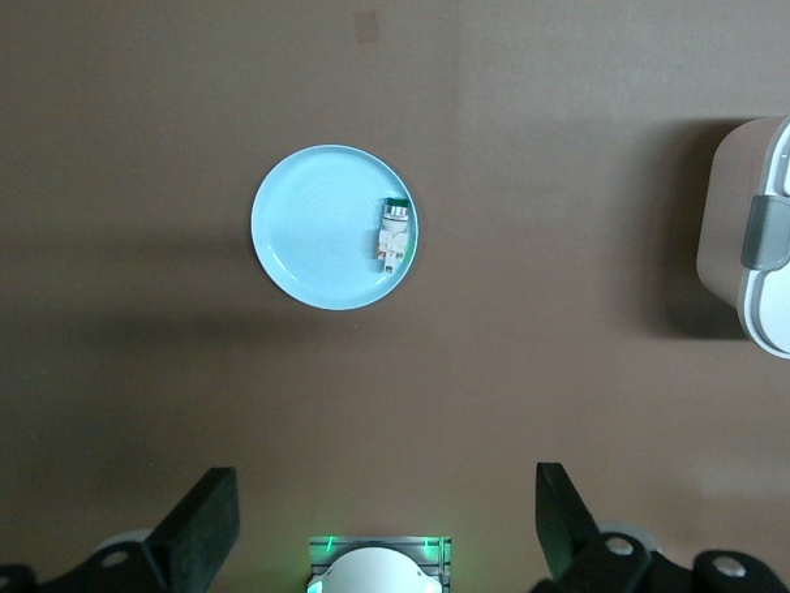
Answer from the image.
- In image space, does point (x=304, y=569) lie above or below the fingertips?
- below
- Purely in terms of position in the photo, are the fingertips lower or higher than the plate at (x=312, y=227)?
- lower
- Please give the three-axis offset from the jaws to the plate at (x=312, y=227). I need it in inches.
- 4.5 in left, 3.6 in up and 16.5 in forward
